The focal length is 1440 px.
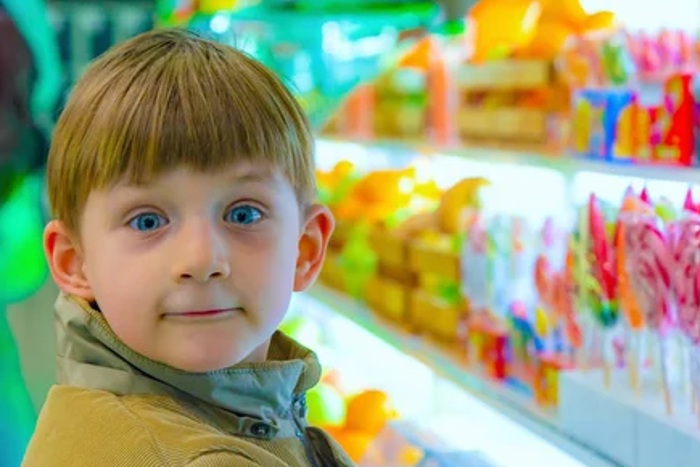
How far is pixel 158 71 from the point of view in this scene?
4.66ft

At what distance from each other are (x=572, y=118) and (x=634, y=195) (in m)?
0.55

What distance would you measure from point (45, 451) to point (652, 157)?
1.46 m

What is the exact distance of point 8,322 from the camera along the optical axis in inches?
178

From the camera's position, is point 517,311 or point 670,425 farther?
point 517,311

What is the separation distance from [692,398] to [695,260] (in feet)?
0.76

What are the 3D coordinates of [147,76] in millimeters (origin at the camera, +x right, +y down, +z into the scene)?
(-198, -153, 1414)

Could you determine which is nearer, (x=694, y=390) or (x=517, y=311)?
(x=694, y=390)

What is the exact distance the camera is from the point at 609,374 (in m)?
2.43

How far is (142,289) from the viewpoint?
141 cm

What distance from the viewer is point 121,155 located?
54.9 inches

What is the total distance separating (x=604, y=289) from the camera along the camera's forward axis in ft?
8.09

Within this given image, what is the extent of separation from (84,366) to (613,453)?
1.07 m

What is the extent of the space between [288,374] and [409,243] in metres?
2.14

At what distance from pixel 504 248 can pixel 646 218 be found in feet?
2.83

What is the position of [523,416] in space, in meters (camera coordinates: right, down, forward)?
(0.32, 0.34, 2.66)

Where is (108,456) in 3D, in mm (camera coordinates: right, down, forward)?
(-218, 201, 1308)

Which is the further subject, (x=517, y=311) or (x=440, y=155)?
(x=440, y=155)

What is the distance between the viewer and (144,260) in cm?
141

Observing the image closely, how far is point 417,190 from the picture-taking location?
411 centimetres

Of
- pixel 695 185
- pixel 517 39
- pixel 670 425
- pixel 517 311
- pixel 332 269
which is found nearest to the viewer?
pixel 670 425

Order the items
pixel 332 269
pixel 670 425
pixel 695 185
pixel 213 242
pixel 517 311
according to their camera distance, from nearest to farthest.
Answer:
pixel 213 242, pixel 670 425, pixel 695 185, pixel 517 311, pixel 332 269

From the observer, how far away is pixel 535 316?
9.48 ft
